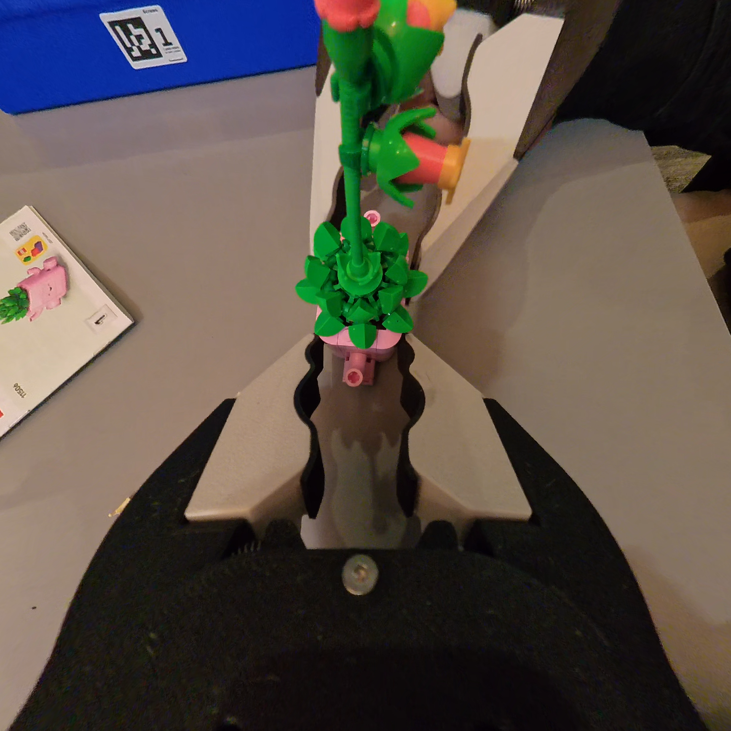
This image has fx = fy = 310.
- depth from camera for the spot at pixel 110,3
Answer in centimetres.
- 19.2 centimetres.
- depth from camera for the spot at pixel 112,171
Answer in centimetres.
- 22.0 centimetres.
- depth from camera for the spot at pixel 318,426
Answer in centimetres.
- 16.2 centimetres.
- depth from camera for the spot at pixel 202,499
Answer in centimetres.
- 6.5 centimetres.
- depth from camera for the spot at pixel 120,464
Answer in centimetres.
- 16.1 centimetres.
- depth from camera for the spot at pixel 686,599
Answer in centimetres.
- 13.2 centimetres.
